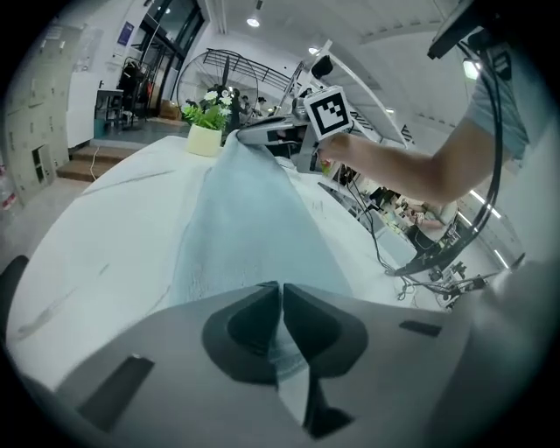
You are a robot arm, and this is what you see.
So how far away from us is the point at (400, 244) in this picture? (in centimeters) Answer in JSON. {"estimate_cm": 123.5}
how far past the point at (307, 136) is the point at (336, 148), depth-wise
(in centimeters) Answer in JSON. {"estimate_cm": 4.4}
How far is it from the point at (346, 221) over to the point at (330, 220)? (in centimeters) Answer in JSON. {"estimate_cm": 9.4}
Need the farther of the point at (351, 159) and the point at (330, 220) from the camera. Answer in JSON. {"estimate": "point at (330, 220)"}
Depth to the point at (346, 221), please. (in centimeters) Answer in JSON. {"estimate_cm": 39.8}
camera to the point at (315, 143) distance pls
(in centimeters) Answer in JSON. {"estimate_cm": 19.5}
